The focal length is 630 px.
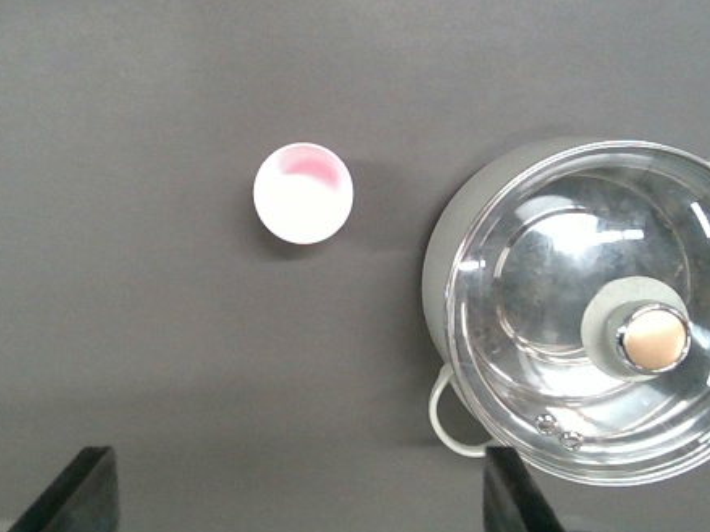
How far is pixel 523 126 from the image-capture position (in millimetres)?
557

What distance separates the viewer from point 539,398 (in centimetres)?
50.3

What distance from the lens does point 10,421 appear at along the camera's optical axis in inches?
23.31

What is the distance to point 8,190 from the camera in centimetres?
55.7

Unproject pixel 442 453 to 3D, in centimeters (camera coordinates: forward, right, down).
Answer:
(60.5, 8.3, 17.9)

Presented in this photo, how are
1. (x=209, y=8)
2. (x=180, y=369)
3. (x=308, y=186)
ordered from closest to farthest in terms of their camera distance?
(x=308, y=186) < (x=209, y=8) < (x=180, y=369)

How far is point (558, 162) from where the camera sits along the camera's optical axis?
43.1 centimetres

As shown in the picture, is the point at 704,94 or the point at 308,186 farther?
the point at 704,94

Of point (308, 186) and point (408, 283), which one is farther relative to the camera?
point (408, 283)

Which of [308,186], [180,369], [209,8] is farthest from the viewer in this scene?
[180,369]

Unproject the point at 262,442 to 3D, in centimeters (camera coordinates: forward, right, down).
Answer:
(60.0, -8.9, 16.8)

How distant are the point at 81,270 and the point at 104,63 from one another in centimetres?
18.9

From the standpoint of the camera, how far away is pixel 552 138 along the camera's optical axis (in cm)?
55.2

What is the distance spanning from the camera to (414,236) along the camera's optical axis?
1.874ft

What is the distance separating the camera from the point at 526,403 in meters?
0.479

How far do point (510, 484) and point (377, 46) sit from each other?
0.475 m

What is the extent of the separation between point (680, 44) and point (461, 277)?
30.6 centimetres

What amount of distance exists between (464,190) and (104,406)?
39.2 centimetres

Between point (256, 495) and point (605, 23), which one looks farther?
point (256, 495)

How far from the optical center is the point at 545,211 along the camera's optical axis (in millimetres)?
523

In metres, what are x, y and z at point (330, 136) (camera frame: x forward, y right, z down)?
(0.555, -0.022, -0.115)

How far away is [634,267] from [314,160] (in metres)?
0.284

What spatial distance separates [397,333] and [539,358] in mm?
127
